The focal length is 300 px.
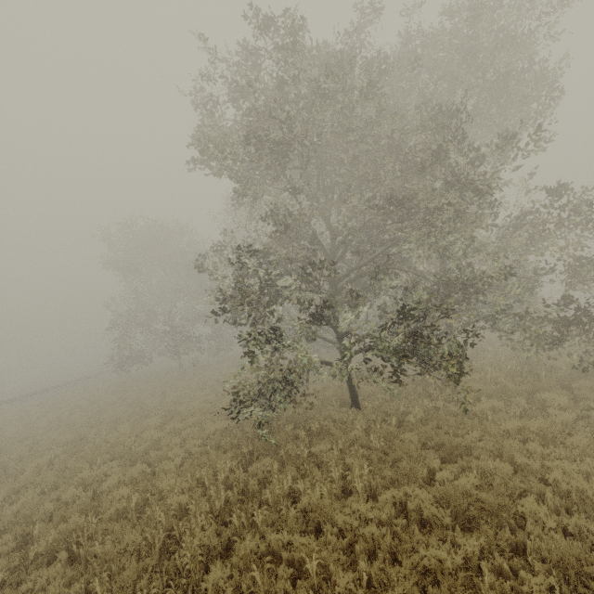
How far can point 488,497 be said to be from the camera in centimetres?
550

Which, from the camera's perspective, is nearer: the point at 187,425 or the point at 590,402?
the point at 590,402

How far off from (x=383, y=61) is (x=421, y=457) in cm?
1257

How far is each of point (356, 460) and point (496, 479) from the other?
3.19 metres

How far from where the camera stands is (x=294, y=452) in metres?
9.17

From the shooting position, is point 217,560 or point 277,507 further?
point 277,507

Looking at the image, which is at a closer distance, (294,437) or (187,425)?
(294,437)

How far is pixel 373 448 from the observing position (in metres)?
8.45

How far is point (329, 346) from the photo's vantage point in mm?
26438

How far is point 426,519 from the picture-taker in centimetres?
599

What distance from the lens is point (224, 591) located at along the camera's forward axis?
16.5 ft

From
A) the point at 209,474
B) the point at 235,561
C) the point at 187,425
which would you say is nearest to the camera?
the point at 235,561

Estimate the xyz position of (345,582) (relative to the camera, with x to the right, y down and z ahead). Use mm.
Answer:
(754, 4414, 4594)

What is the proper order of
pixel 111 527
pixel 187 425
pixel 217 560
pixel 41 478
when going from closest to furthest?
pixel 217 560, pixel 111 527, pixel 41 478, pixel 187 425

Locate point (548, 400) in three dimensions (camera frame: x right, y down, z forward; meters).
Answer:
(8.11, 3.34, 9.59)

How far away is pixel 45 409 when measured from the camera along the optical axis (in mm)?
22922

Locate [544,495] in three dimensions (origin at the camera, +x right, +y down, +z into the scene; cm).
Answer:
(512, 410, 615)

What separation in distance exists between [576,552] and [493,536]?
1.10m

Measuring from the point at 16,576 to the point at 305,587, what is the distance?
20.7ft

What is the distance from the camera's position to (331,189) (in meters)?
12.5

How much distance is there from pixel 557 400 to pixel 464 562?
285 inches
